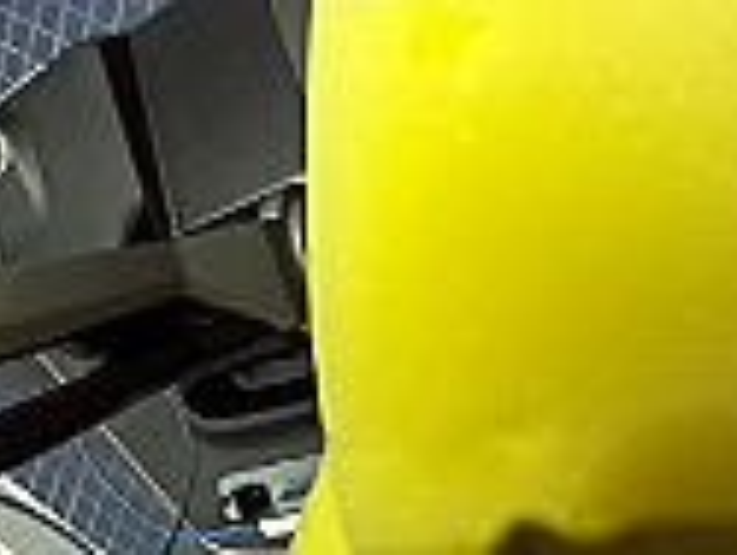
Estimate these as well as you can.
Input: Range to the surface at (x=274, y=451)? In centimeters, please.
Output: I'd estimate 46.5cm.
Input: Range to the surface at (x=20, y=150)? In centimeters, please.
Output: I'd estimate 53.3cm.
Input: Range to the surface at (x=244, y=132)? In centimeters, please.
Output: I'd estimate 47.1cm.
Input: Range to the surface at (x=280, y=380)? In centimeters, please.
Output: I'd estimate 48.0cm.
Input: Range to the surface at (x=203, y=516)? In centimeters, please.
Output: I'd estimate 50.6cm.
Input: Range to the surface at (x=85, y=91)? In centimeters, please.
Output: I'd estimate 50.2cm.
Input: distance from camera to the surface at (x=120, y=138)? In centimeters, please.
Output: Around 48.9cm.
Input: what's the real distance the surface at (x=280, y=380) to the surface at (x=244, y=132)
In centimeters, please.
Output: Roughly 23.1cm in a straight line.
